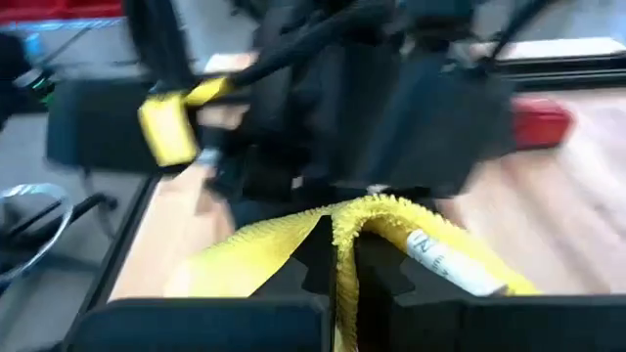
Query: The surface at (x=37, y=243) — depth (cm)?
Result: 122.5 centimeters
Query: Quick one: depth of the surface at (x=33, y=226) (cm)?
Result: 129.3 centimeters
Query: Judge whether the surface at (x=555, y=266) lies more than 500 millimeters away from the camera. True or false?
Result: false
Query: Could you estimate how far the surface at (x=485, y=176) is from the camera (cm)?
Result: 35.3 centimeters
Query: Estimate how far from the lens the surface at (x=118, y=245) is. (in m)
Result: 0.296 meters
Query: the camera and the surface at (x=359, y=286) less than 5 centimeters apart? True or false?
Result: false
